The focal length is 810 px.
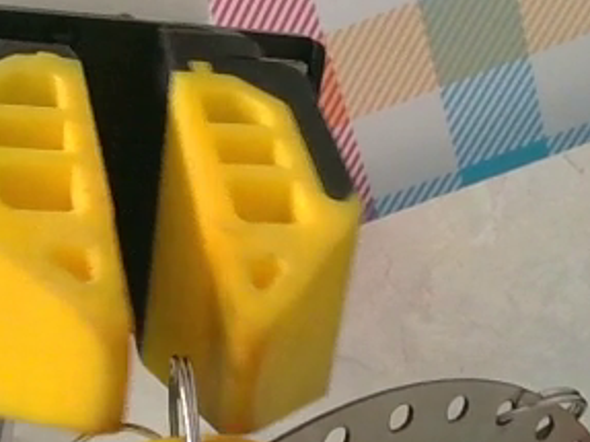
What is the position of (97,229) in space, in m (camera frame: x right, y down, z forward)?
(-0.026, 0.001, 0.103)

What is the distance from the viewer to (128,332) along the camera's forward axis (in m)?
0.094

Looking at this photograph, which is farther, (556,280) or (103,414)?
(556,280)

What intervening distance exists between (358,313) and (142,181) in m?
0.485

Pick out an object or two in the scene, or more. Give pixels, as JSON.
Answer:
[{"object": "keyring", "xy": [188, 403]}]

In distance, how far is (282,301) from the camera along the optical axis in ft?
0.336

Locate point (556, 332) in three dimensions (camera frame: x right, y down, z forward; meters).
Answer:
(0.169, 0.072, 0.561)

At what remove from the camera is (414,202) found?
2.689 ft

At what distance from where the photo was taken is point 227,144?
0.418ft

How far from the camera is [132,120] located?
0.158m

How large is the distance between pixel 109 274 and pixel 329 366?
0.114 feet

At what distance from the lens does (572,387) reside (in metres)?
0.516

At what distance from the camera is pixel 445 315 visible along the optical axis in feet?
1.987

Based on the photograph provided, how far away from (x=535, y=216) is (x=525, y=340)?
15.1 centimetres

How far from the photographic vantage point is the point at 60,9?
0.157m

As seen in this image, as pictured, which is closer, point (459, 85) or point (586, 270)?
point (586, 270)

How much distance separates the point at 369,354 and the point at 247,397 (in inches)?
19.74
